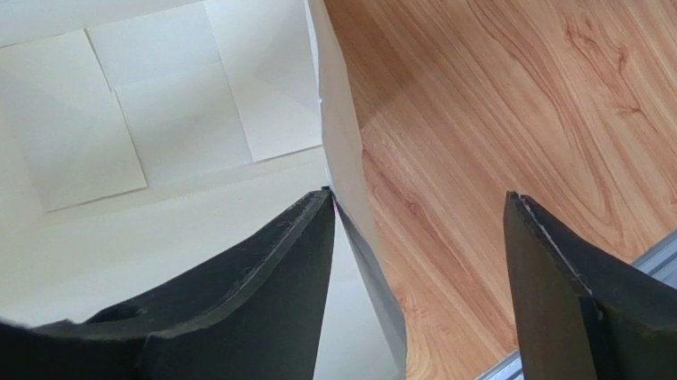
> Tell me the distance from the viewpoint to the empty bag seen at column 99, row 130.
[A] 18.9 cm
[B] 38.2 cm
B
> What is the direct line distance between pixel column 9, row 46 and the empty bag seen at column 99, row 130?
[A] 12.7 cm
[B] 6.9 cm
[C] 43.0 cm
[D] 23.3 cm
B
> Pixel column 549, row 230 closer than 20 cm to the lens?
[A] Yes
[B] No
A
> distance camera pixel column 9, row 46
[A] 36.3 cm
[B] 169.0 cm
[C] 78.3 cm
A
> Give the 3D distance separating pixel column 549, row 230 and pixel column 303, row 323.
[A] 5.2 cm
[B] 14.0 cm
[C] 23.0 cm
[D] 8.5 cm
A
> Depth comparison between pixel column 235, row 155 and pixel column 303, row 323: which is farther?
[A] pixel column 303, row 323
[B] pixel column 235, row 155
B
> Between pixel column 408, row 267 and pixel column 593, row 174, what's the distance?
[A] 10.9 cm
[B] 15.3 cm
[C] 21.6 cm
B
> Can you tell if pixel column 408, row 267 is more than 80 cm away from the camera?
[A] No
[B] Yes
A
